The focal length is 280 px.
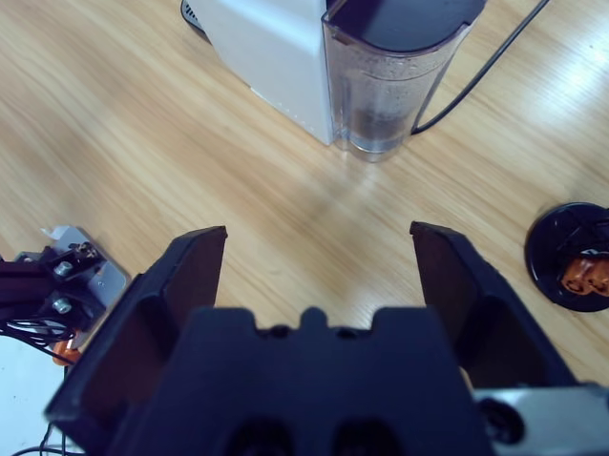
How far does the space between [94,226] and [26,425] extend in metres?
0.27

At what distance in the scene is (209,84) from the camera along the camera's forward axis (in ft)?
1.22

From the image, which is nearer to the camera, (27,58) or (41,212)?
(41,212)

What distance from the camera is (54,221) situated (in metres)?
0.37

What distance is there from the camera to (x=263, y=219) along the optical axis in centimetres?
33.3

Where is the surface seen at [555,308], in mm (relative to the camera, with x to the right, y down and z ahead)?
(257, 83, 276)

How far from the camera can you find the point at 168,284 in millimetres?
80

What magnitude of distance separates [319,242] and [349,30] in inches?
7.94

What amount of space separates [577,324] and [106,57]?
65.6 cm

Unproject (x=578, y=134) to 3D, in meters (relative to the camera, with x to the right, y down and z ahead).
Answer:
(0.299, -0.102, 0.298)

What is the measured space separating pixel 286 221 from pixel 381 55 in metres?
0.20

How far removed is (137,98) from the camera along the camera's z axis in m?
0.38

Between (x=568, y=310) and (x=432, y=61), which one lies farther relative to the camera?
(x=568, y=310)

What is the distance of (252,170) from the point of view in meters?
0.34

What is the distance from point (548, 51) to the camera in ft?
1.04

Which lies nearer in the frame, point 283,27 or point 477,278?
point 477,278

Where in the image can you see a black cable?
(481, 72)

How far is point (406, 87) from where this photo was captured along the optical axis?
0.627ft
